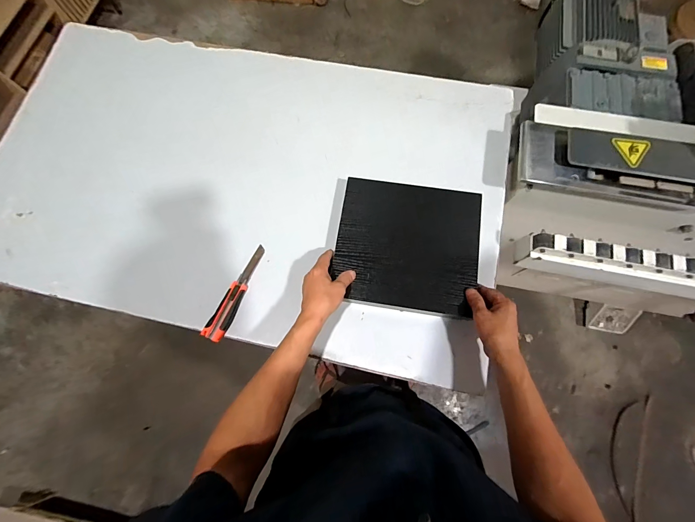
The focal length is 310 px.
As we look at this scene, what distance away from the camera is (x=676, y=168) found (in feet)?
1.900

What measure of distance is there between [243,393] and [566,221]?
87.5cm

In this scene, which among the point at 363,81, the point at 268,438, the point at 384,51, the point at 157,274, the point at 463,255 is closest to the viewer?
the point at 268,438

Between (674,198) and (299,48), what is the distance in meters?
2.171

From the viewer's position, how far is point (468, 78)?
200.0 cm

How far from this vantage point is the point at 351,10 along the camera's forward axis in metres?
2.156

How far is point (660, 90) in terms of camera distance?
2.211ft

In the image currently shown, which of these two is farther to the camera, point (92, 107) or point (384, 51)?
point (384, 51)

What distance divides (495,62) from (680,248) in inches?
71.70

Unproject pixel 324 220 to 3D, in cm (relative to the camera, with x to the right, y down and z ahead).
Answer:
(-5.5, -10.0, 76.1)

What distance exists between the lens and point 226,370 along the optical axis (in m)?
1.488

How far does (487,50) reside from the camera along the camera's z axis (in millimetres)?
2053

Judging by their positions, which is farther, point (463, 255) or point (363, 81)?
point (363, 81)

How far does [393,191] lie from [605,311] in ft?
4.498

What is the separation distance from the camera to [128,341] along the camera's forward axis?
62.07 inches

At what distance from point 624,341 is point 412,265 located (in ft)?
5.124

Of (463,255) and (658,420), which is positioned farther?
(658,420)

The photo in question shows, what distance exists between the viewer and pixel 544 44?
0.942 meters

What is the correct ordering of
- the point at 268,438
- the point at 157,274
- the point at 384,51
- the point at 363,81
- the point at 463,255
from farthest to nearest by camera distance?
the point at 384,51, the point at 157,274, the point at 363,81, the point at 463,255, the point at 268,438

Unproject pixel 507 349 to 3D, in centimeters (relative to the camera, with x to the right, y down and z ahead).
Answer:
(25.0, 13.9, 48.8)

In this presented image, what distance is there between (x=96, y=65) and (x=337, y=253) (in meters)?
0.787

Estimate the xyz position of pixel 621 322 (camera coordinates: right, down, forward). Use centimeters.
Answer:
(126.1, 28.4, 143.4)

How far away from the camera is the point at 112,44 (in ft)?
2.582
